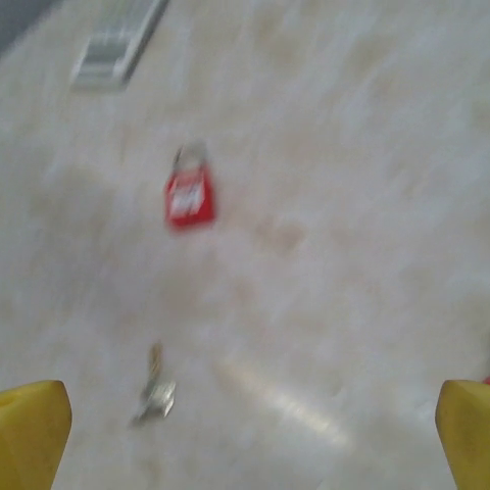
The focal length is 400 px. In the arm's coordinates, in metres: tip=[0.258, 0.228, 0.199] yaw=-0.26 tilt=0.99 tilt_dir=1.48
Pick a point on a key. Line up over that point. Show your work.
Key: pixel (155, 386)
Spot straight below the gripper: (327, 447)
Offset right in the image ≈ -0.120 m
Offset up in the image ≈ 0.043 m
Image right, in the arm's axes = (cos(yaw), sin(yaw)) = (cos(-0.26), sin(-0.26)) = (0.966, -0.257)
Image up, in the arm's axes = (-sin(yaw), cos(yaw)) = (0.257, 0.966)
Move = offset right × image right + offset up × image up = -0.120 × (0.966, -0.257) + 0.043 × (0.257, 0.966) = (-0.105, 0.072) m
New position = tip + move = (0.258, 0.228) + (-0.105, 0.072) = (0.153, 0.300) m
Length of the move = √((-0.105)² + 0.072²) = 0.127 m
Lined up before the move (within 0.02 m)? 0.127 ≥ 0.02, so no
